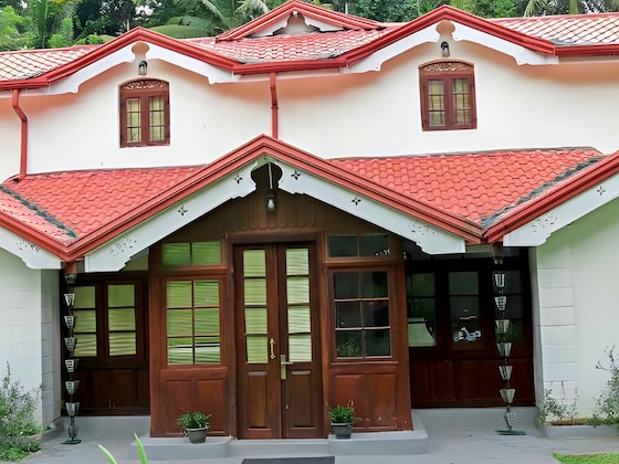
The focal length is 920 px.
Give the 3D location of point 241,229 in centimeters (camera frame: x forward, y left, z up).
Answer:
(1305, 97, 4)

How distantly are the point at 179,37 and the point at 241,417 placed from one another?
72.0 ft

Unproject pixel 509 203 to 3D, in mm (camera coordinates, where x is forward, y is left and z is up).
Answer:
(13355, -2823, 413)

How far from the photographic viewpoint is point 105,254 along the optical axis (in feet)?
41.4

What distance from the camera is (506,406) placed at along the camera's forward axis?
534 inches

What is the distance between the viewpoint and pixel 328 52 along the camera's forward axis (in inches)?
632

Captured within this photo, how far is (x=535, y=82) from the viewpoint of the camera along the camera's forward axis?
51.3 feet

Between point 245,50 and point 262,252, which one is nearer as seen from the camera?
point 262,252

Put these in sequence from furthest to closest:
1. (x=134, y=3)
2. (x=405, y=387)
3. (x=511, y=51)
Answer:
1. (x=134, y=3)
2. (x=511, y=51)
3. (x=405, y=387)

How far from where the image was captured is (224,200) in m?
12.5

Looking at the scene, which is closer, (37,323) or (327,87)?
(37,323)

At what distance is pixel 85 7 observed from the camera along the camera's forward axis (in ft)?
126

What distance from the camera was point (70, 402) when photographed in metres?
13.3

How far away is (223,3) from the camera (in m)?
33.2

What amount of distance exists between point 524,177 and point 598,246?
1.74 metres

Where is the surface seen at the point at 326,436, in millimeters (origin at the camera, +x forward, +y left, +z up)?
(13023, -221, -2840)

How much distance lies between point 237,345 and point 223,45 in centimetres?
693

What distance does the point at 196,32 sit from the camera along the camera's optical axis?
109ft

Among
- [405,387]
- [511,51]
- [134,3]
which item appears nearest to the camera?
[405,387]

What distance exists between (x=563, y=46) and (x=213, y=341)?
7.46m

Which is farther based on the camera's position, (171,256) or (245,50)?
(245,50)

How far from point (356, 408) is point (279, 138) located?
17.0 feet

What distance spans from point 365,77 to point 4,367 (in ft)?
24.8
